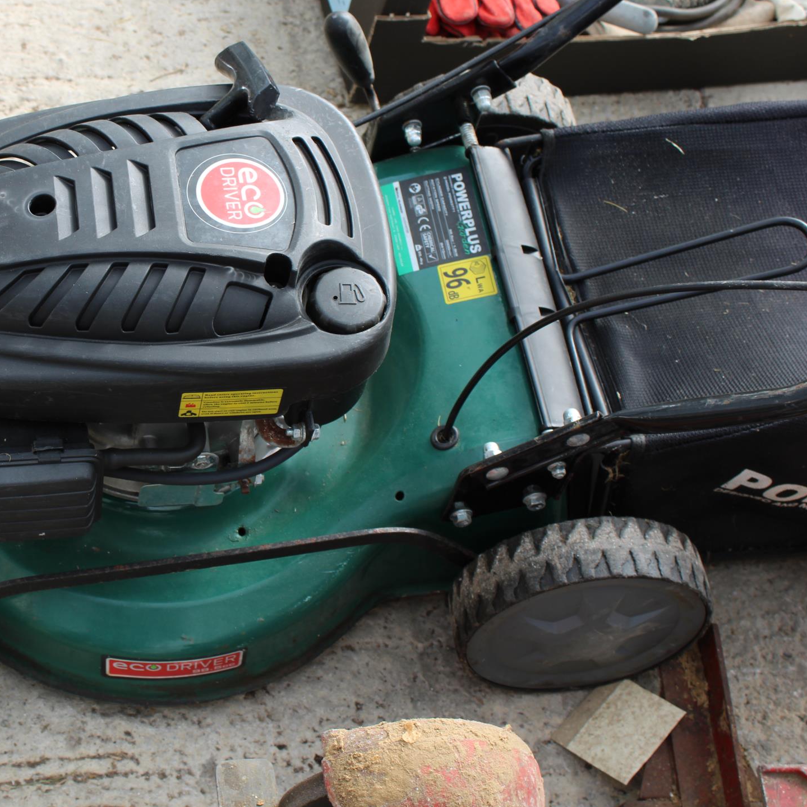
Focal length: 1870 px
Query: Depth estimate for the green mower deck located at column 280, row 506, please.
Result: approximately 1.40 m
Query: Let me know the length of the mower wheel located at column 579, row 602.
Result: approximately 0.18 m
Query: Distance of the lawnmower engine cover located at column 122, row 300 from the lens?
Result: approximately 1.15 m
